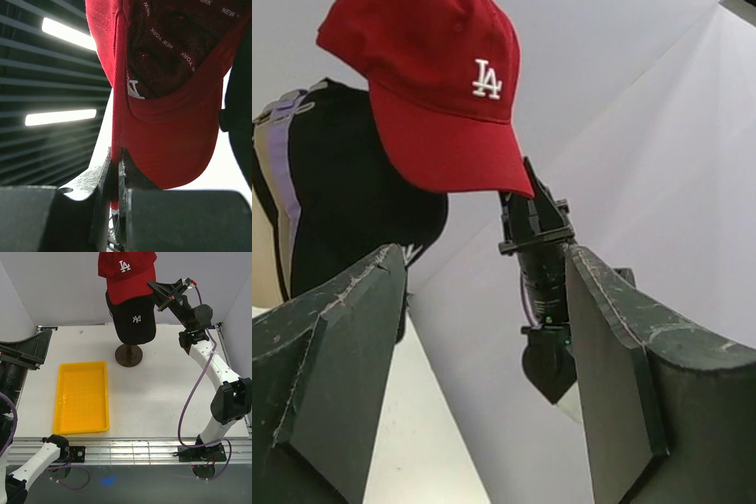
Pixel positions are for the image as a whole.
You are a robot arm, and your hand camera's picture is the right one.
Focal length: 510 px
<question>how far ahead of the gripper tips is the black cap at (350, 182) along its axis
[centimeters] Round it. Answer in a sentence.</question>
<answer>Along the gripper's pointing direction, the black cap at (350, 182) lies ahead of the fingertips by 22 centimetres.</answer>
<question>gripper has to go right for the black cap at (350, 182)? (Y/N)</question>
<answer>N</answer>
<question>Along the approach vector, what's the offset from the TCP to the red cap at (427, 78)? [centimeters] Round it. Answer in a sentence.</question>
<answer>Along where the gripper points, the separation between its tips and the red cap at (427, 78) is 26 centimetres.</answer>
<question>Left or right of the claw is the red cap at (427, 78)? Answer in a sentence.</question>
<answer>From the hand's current position, the red cap at (427, 78) is to the left.</answer>
